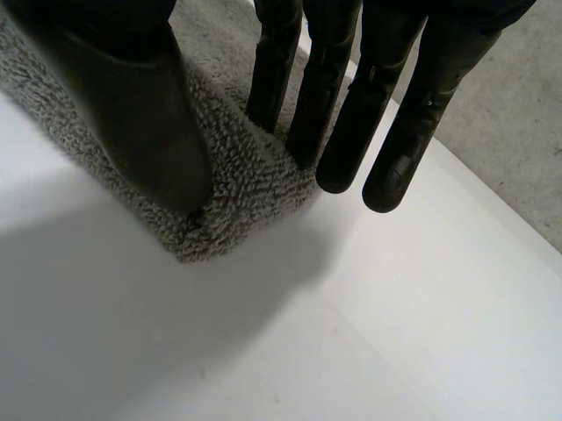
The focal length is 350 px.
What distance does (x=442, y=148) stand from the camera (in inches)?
22.60

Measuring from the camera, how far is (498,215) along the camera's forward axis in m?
0.48

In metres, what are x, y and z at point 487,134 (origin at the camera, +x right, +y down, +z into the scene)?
(0.348, -0.121, 0.569)

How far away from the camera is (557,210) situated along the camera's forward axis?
1.805 feet

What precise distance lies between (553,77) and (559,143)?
99mm

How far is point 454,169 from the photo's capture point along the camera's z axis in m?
0.52

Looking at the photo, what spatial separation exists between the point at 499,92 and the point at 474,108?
0.04 m

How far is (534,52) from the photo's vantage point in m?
0.51

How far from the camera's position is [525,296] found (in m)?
0.30

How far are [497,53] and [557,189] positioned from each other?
23.6 cm

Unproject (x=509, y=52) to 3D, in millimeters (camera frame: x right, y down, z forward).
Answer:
(355, -238, 524)

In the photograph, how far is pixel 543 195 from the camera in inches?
21.80

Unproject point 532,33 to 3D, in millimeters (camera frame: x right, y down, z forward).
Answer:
(375, -256, 505)

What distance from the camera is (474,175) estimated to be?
57.9 centimetres

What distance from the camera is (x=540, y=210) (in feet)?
1.84
